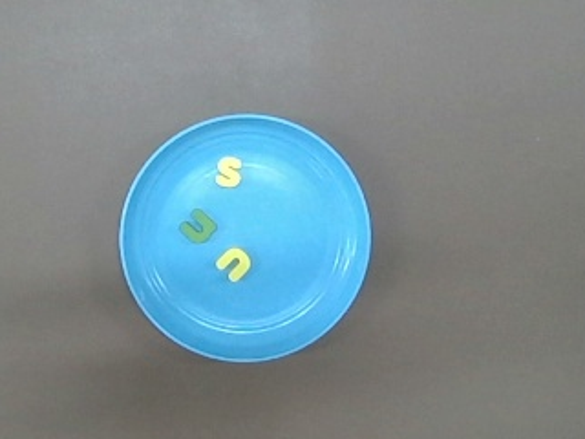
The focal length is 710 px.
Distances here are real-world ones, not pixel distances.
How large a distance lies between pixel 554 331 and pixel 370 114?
0.241m

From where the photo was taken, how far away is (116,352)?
57.9 centimetres

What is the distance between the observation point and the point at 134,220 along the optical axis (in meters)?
0.551

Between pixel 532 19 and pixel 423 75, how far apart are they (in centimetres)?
9.8

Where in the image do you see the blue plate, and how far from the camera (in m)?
(304, 280), 0.584 m

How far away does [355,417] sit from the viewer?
61.2cm

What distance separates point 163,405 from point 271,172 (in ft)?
0.703

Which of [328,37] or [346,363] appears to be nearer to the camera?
[328,37]

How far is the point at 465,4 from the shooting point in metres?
0.579

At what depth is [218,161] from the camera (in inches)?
22.23

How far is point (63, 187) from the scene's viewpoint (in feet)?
1.826

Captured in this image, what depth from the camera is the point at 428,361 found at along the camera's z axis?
0.614m

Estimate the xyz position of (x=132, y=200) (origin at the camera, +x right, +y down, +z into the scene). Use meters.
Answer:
(-0.125, -0.015, 0.545)

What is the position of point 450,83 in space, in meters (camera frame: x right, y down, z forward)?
(0.126, -0.110, 0.586)

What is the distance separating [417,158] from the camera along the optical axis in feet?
1.937

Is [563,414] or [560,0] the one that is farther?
[563,414]

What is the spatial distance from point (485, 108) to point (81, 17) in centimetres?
33.3
